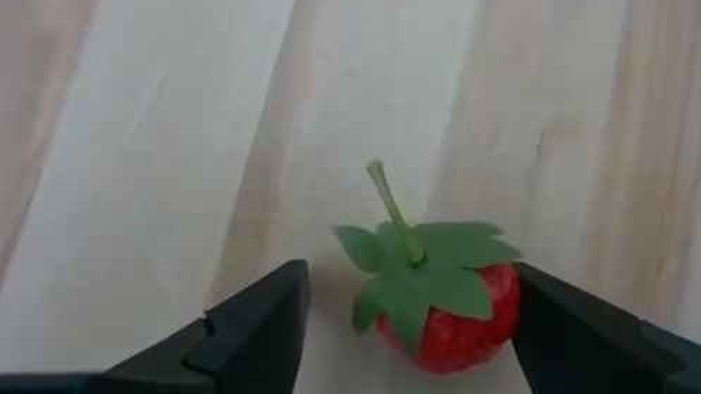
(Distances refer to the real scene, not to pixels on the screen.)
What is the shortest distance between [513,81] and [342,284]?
0.076 m

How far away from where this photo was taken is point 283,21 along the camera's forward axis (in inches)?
4.81

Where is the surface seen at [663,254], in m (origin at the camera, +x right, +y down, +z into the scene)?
(0.095, 0.017, 0.134)

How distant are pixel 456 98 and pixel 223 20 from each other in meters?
0.066

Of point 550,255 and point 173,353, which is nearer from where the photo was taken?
point 173,353

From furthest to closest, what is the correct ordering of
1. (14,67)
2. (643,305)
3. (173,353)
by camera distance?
(643,305) → (14,67) → (173,353)

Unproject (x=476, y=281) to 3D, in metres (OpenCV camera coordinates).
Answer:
(0.026, 0.017, 0.094)

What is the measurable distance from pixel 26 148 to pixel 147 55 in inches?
1.39

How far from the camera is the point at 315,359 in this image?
11.5 cm

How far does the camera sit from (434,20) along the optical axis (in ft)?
0.425

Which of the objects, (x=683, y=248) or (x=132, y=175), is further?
(x=683, y=248)

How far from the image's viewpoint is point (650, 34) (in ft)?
0.464

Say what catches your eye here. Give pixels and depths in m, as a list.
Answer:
- red strawberry [449, 319]: 0.091 m

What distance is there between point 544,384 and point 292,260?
0.192ft

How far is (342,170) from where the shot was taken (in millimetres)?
121

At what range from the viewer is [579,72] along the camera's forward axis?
0.136 meters

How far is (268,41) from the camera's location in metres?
0.121

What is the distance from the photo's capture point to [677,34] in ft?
0.470
